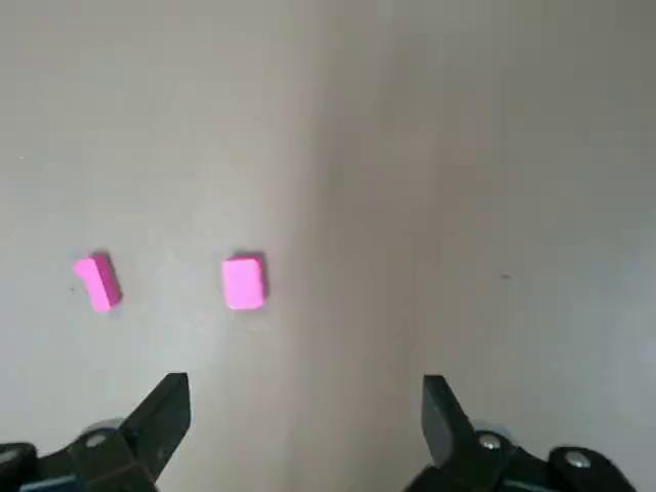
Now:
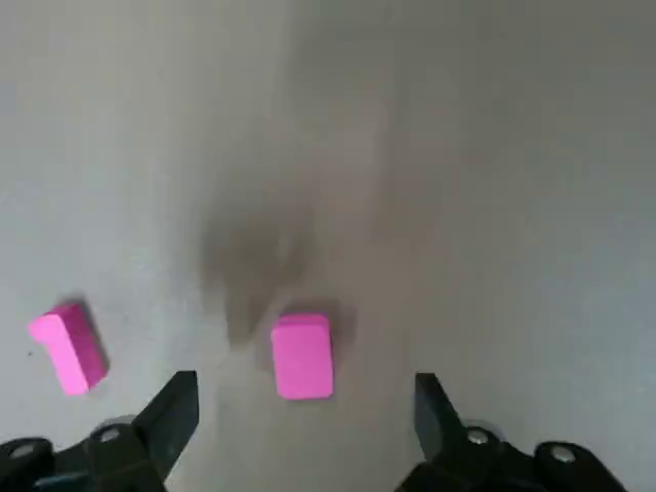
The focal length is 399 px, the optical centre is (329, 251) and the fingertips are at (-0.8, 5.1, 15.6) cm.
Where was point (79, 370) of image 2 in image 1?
[105, 296]
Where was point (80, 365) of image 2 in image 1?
[105, 293]
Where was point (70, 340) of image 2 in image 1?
[99, 277]
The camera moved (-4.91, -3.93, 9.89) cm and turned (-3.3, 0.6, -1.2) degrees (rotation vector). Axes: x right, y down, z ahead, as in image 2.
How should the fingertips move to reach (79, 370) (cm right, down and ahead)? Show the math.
Match in image 1: (105, 296)
Lens distortion: small
Without the rotation = (105, 296) rotated by (3.3, -0.6, 1.2) degrees = (100, 268)
Parallax in y = 268 - 370 = -102 px
Pixels from centre = 268 - 251 = 17 px
Depth = (focal length × move down - pixels from centre × move ahead) / parallax = (399 × (-3.93) - 17 × 9.89) / (-102) = (-1568.07 - 168.13) / (-102) = -1736.2 / (-102) = 17.0 cm
Right of the camera ≈ -10.8 cm
Down from the camera ≈ 5.2 cm
From the fingertips = (right, down, depth) - fingertips = (-10.8, 5.2, 17.0) - (-0.8, 5.1, 15.6) = (-10.0, 0.1, 1.4) cm
Between the fingers? no
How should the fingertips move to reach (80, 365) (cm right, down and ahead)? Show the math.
Match in image 1: (105, 293)
Lens distortion: small
Without the rotation = (105, 293) rotated by (3.3, -0.6, 1.2) degrees = (100, 265)
Parallax in y = 265 - 365 = -100 px
Pixels from centre = 265 - 251 = 14 px
Depth = (focal length × move down - pixels from centre × move ahead) / parallax = (399 × (-3.93) - 14 × 9.89) / (-100) = (-1568.07 - 138.46) / (-100) = -1706.53 / (-100) = 17.1 cm
Right of the camera = (x - centre x) × depth / focal length = (80 - 329) × 17.1 / 399 = -10.7 cm
Down from the camera = (y - centre y) × depth / focal length = (365 - 251) × 17.1 / 399 = 4.9 cm
From the fingertips = (right, down, depth) - fingertips = (-10.7, 4.9, 17.1) - (-0.8, 5.1, 15.6) = (-9.9, -0.2, 1.5) cm
Between the fingers? no
